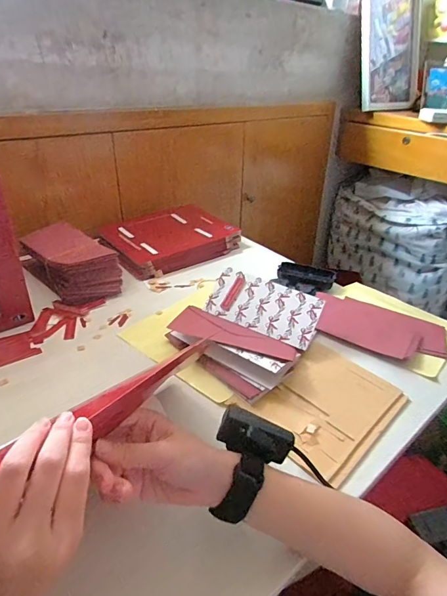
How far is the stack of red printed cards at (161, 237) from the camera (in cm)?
87.5
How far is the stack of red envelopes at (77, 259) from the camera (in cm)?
71.5
